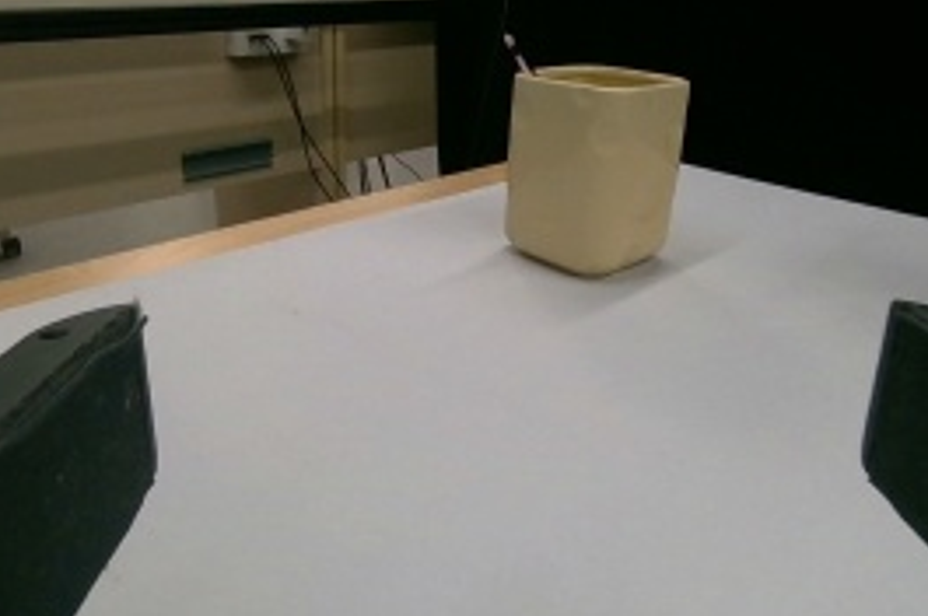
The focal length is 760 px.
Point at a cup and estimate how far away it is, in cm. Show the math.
Location: (593, 166)
Edges: (508, 151), (678, 173)
Size in the image = √((678 − 508)² + (173 − 151)²) = 171 px
Actual size ≈ 10.0 cm
Depth = focal length × actual size ÷ size in the image = 760 × 10.0 ÷ 171 = 44.4 cm
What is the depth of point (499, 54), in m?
1.324
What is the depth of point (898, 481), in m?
0.090
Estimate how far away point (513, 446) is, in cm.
29.3
